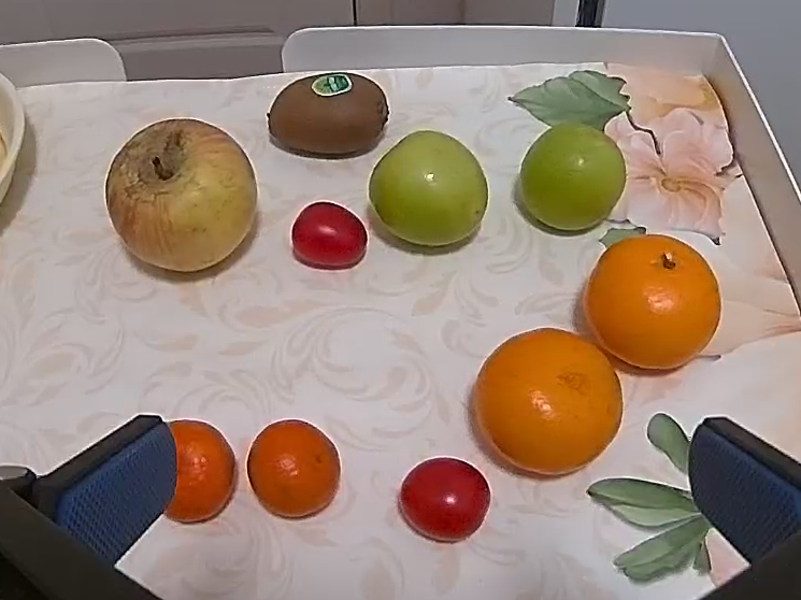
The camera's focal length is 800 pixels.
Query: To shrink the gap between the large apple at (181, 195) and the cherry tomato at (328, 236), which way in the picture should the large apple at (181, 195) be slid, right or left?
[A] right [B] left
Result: A
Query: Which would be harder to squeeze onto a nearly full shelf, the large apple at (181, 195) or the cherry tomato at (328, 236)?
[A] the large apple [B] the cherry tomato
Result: A
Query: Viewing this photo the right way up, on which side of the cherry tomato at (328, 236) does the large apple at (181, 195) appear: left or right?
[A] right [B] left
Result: B
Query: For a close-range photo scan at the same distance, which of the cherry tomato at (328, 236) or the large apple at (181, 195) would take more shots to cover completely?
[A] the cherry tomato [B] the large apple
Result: B
